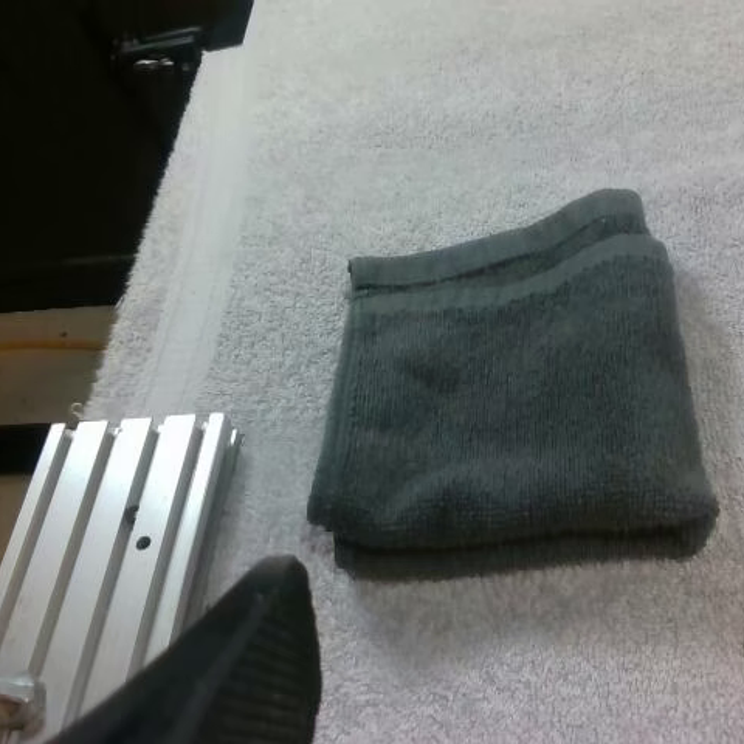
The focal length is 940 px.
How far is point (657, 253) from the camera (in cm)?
37.4
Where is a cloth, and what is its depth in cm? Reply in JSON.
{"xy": [512, 406], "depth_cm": 35.6}
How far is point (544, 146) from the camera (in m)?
0.465
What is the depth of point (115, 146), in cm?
121.6
